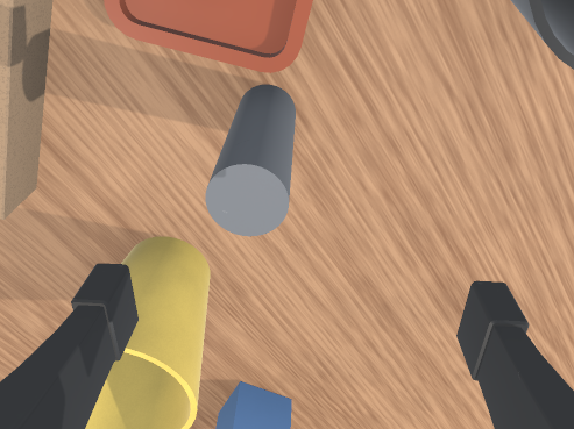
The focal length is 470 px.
the cylinder at pixel (255,164)-the cup at pixel (162,340) closer to camera: The cylinder.
the surface at (234,359)-the surface at (495,195) closer to camera: The surface at (495,195).
the surface at (241,384) depth: 35 cm.
spatial distance the cylinder at pixel (255,164) to the surface at (241,384): 24 cm.
